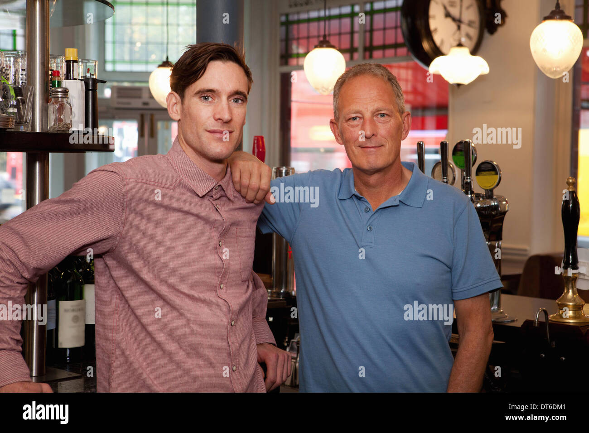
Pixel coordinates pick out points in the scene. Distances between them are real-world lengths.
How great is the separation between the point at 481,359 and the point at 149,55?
6.66 meters

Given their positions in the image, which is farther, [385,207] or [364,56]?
[364,56]

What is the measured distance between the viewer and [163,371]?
126 centimetres

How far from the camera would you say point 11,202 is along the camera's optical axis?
6801 mm

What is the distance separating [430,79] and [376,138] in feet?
13.8

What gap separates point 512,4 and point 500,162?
128 cm

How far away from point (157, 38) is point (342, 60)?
3652 millimetres

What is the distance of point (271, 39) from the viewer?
6953 millimetres

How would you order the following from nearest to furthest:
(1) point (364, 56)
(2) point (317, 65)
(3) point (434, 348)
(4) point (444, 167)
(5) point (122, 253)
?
(5) point (122, 253), (3) point (434, 348), (4) point (444, 167), (2) point (317, 65), (1) point (364, 56)

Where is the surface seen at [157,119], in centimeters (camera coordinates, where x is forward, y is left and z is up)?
(705, 163, 116)

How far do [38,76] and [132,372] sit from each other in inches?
34.7

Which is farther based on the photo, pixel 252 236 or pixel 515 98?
pixel 515 98

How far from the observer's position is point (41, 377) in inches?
63.4

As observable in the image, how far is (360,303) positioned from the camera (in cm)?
149

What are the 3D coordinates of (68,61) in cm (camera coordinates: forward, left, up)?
(174, 67, 46)

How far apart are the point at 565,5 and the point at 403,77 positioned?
5.71ft

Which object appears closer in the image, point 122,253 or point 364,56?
point 122,253

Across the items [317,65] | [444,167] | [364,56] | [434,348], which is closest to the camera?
[434,348]

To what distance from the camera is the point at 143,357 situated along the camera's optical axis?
1267 mm

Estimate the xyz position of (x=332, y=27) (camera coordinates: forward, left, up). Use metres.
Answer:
(6.55, -0.42, 2.09)

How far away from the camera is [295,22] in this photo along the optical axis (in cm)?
681

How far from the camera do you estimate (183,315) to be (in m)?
1.26

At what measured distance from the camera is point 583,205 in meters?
4.93
